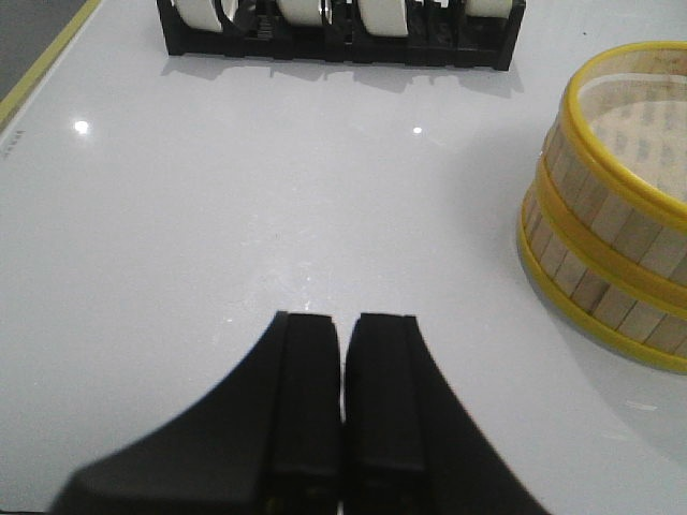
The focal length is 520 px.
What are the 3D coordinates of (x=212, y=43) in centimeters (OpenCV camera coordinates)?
(-15.4, -22.2, 61.7)

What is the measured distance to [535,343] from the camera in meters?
0.38

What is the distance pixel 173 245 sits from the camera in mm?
427

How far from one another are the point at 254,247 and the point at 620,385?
283 mm

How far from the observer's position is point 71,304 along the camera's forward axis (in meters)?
0.39

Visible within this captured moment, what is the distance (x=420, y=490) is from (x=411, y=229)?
37.9 centimetres

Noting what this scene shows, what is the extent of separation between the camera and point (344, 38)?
614mm

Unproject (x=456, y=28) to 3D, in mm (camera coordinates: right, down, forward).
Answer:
(133, -243, 628)

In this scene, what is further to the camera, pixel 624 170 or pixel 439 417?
pixel 624 170

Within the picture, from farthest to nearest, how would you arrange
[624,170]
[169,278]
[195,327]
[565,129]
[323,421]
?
[169,278] → [195,327] → [565,129] → [624,170] → [323,421]

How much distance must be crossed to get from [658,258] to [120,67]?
56.5cm

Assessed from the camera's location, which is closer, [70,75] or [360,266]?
[360,266]

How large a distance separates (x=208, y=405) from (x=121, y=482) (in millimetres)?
18

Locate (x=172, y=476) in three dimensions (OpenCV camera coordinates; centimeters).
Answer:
(-2.1, 3.0, 6.5)

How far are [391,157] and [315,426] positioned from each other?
0.45 meters

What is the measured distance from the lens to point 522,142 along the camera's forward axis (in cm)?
53.2

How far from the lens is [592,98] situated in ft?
1.29

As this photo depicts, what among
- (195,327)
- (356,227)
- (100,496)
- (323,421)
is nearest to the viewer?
(100,496)

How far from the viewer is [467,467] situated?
2.90 inches

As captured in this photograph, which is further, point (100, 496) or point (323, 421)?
point (323, 421)

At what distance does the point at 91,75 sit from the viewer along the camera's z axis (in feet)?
1.94

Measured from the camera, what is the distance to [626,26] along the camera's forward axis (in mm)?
703

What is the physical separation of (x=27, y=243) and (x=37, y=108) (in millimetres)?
193
